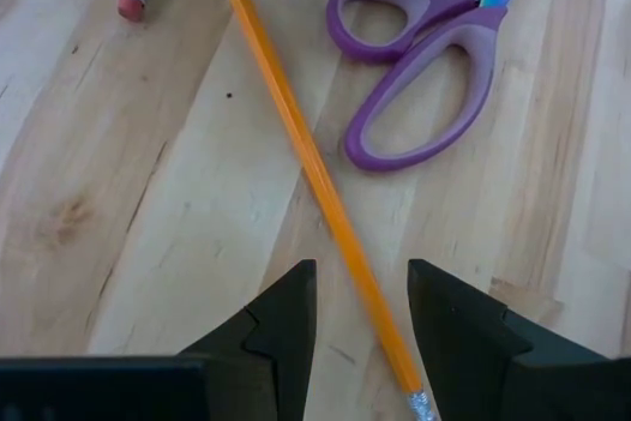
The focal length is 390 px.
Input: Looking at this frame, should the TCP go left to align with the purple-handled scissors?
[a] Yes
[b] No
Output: b
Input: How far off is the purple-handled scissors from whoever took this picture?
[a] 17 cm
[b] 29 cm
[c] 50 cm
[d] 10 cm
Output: a
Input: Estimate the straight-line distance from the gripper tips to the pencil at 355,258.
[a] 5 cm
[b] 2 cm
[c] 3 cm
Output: c
